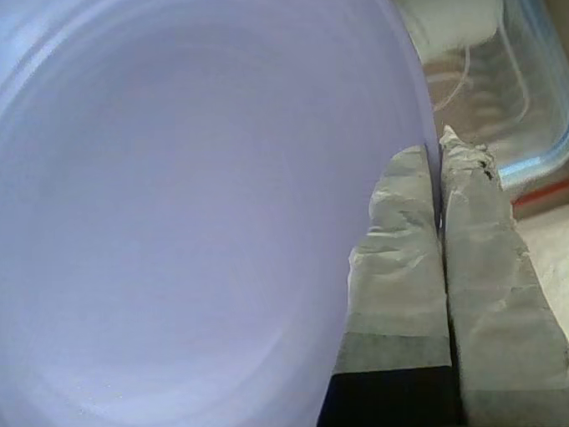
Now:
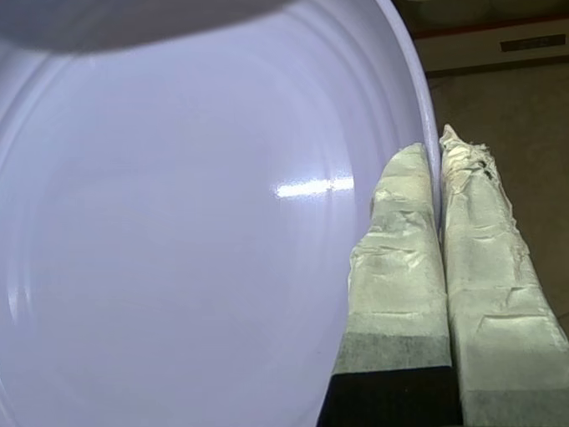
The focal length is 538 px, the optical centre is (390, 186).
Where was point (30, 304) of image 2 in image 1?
out of view
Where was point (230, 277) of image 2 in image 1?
out of view
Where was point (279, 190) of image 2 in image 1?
out of view
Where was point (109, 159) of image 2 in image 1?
out of view
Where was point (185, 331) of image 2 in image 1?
out of view
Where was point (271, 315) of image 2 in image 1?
out of view
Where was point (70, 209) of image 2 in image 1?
out of view
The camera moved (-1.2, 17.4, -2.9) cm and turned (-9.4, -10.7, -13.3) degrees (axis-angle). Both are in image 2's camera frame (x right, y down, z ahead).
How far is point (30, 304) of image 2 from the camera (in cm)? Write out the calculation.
Same point in image 1: out of view, so can't triangulate
Depth ≈ 17.9 cm
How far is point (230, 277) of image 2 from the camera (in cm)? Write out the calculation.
Same point in image 1: out of view, so can't triangulate
Depth ≈ 16.8 cm
